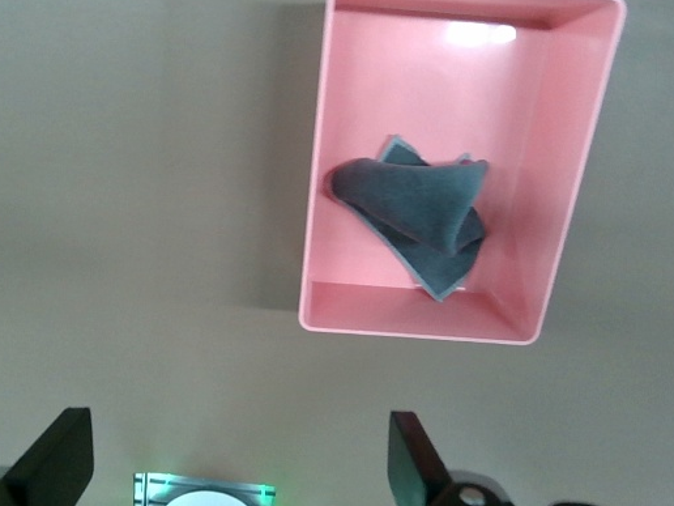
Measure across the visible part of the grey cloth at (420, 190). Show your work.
Physical span ≈ 15.4 cm
Opposite edges: (383, 152), (478, 249)
Apparent span = √((478 - 383)² + (249 - 152)²) = 136 px
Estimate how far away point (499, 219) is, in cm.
56.5
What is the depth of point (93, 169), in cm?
55.5
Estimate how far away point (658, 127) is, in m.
0.532
